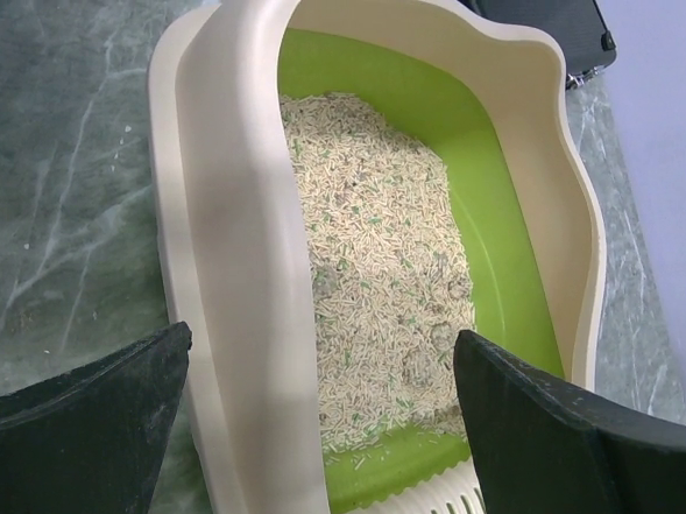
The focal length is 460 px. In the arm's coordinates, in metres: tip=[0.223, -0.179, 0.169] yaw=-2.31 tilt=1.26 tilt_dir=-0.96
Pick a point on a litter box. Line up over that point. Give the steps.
Litter box: pixel (468, 84)
Spot straight below the gripper: (275, 348)
Offset right in the picture ≈ 0.169 m
Offset up in the picture ≈ 0.230 m
Picture right, in the arm's axes = (cos(yaw), sin(yaw)) = (cos(-2.31), sin(-2.31)) = (-0.674, -0.739)
Picture up, in the arm's axes = (-sin(yaw), cos(yaw)) = (0.739, -0.674)
Move = offset right * picture right + offset up * picture up = 0.169 * (-0.674, -0.739) + 0.230 * (0.739, -0.674) = (0.056, -0.280) m
Target = tip + move = (0.223, -0.179) + (0.056, -0.280) = (0.279, -0.459) m
Length of the move = sqrt(0.056^2 + (-0.280)^2) = 0.286 m
Lined up to begin with (within 0.02 m)? 0.286 >= 0.02, so no
